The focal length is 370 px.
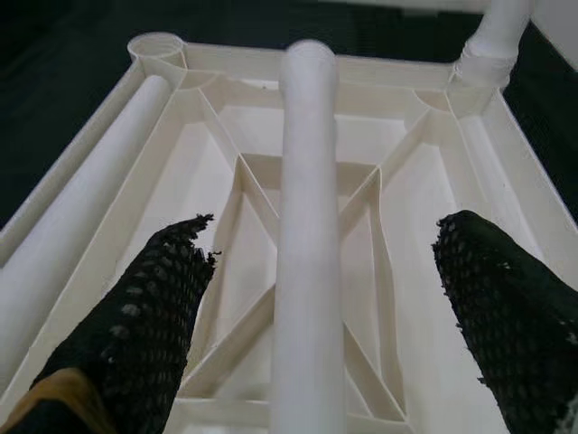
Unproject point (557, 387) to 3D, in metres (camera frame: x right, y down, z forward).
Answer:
(0.044, 0.028, 0.060)

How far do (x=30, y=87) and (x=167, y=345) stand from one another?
34.7 cm

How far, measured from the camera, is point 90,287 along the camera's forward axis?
200 mm

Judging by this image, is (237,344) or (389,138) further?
(389,138)

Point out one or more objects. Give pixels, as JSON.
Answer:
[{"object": "slanting leg", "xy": [307, 181]}]

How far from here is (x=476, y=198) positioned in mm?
241

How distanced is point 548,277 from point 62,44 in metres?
0.441

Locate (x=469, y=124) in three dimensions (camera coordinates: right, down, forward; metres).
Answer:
(0.148, -0.073, 0.302)

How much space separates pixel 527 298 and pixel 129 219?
0.218 m

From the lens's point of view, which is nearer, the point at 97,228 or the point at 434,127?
the point at 97,228

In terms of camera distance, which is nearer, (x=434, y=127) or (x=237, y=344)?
(x=237, y=344)

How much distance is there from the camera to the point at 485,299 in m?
0.077

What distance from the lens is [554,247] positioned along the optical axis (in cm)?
20.8

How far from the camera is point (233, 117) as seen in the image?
0.964 ft

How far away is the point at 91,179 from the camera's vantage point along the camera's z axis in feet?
0.738

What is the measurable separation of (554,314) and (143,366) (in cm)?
7.0

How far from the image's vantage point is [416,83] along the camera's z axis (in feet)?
1.026

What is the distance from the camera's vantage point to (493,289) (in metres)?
0.074
